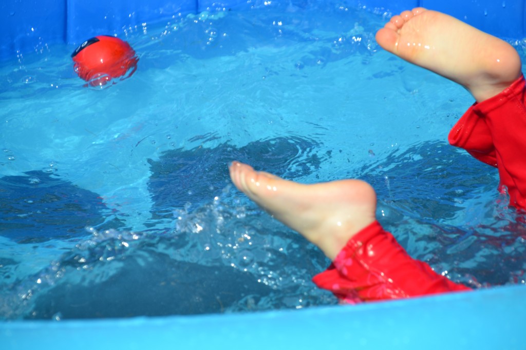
**Okay, the spot at x=467, y=179 versus the red ball seen at x=104, y=59: which one's closer to the camera?**
The spot at x=467, y=179

**The spot at x=178, y=78 closer than the spot at x=442, y=175? Write 1 for yes and 0 for no.**
0

**Distance of the spot at x=228, y=218 from the lens? (Unit: inches) No need to be exact.**
Approximately 29 in

**How distant is the spot at x=467, y=179 from the red ball seen at x=104, y=59? (Unit: inches) No need to be exact.**
Approximately 17 in

**In three-dimensional space, how far apart are the spot at x=178, y=78 and the spot at x=228, y=218? (Unit: inches) No need to be exact.**
Approximately 14 in

